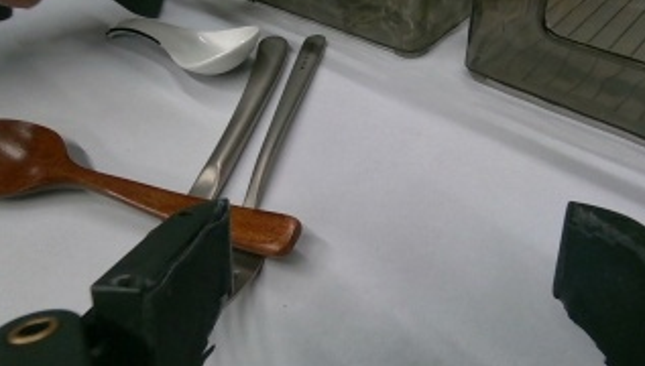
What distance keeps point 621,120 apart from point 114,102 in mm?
242

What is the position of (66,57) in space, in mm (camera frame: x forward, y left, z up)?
(291, 162, 79)

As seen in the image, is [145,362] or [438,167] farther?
[438,167]

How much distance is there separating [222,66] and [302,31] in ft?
0.187

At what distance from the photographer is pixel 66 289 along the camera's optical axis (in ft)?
0.531

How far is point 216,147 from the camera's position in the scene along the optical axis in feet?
0.653

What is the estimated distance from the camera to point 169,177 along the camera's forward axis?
19.4 centimetres

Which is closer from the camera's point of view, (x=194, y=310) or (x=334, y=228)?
(x=194, y=310)

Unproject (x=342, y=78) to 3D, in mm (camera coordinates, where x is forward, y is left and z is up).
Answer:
(226, -11, 53)

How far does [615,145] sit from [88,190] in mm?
219

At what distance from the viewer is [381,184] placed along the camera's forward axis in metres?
0.172

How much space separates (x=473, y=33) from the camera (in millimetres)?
195

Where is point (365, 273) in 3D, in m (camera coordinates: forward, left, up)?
(0.146, -0.014, -0.030)

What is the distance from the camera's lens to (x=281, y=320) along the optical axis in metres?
0.140

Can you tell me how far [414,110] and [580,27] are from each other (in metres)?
0.107

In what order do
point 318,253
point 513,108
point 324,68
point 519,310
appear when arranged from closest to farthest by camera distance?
point 519,310, point 318,253, point 513,108, point 324,68

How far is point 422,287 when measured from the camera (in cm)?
13.9

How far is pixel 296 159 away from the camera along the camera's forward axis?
19.1 centimetres

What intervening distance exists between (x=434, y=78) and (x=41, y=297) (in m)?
0.187

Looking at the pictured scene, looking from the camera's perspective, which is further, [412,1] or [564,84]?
[412,1]

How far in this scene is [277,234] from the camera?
0.147m

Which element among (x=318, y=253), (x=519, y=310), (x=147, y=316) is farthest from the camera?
(x=318, y=253)

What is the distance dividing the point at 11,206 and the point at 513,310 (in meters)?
0.207
